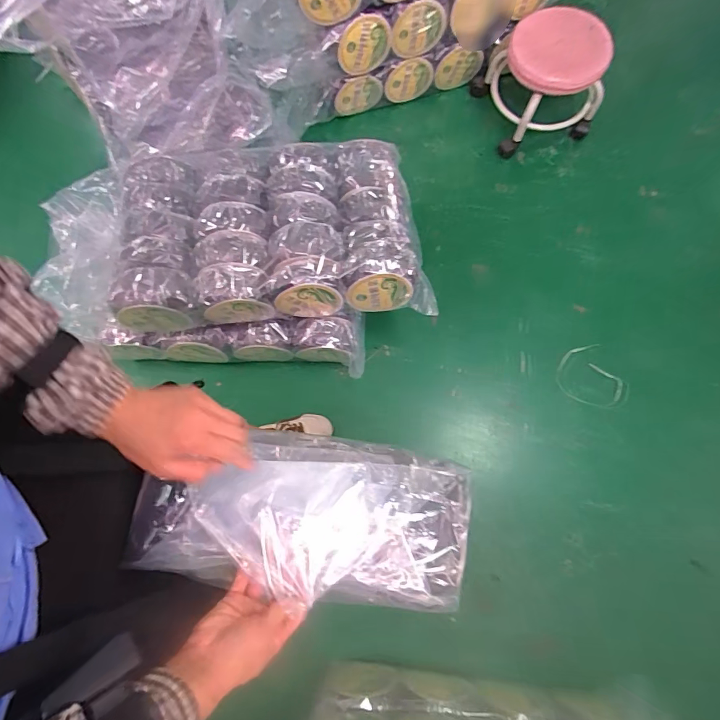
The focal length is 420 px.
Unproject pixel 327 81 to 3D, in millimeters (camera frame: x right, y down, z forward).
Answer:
(-95, -807, 1222)

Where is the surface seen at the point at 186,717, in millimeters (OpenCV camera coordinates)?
(-139, 285, 328)

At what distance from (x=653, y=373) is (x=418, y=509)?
1.017 metres

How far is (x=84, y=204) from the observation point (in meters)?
1.048

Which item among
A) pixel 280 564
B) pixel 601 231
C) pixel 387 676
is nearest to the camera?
pixel 280 564

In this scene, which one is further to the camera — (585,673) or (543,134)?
(543,134)

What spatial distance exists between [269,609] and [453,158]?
1338 mm

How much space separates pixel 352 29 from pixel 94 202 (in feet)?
2.575

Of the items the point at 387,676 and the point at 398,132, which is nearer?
the point at 387,676

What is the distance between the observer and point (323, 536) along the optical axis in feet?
1.503

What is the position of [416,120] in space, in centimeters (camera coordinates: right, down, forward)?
(17.8, -76.3, 134.4)

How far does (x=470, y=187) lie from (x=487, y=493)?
2.974ft

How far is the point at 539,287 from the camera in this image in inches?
47.62

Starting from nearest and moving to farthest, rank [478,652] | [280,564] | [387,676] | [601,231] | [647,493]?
[280,564] → [387,676] → [478,652] → [647,493] → [601,231]

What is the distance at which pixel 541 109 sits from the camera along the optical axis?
3.998ft

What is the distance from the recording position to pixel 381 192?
961mm

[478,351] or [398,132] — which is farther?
[398,132]

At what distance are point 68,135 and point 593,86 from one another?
1.799m

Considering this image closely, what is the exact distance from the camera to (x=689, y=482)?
44.95 inches

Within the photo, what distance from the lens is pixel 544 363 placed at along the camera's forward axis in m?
1.161

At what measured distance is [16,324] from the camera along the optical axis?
0.985ft

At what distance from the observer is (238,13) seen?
102.3 centimetres

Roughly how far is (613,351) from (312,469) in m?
1.031
